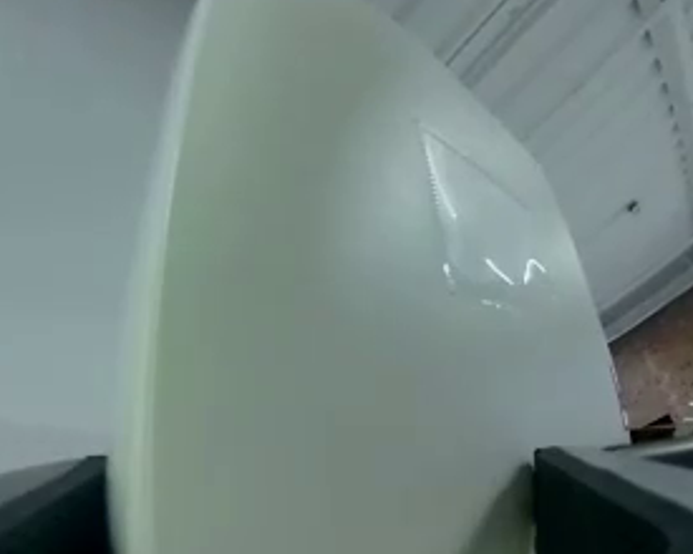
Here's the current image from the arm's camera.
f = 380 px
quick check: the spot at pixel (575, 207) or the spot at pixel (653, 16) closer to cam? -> the spot at pixel (653, 16)
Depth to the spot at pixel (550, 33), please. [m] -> about 1.53 metres
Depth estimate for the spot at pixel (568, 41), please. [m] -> about 1.57 metres
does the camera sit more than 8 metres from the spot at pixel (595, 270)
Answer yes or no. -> no
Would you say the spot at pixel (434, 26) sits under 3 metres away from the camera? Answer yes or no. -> yes
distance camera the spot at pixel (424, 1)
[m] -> about 1.32 metres
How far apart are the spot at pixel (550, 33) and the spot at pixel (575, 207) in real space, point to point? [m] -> about 1.50 metres
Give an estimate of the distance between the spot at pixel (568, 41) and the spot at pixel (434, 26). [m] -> about 0.76 metres
